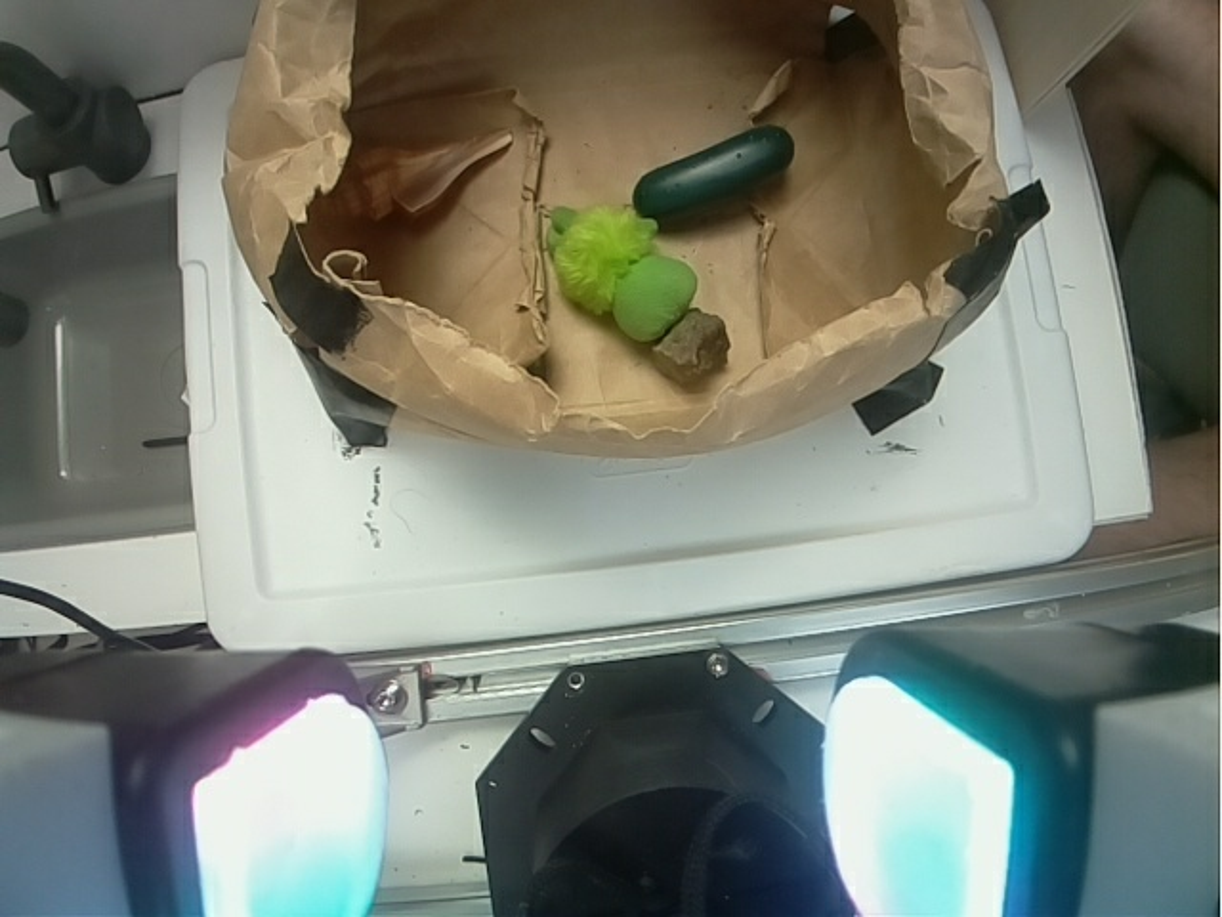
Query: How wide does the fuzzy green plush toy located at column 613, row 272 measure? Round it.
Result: Around 4 cm
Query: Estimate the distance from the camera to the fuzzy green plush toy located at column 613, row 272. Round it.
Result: Around 25 cm
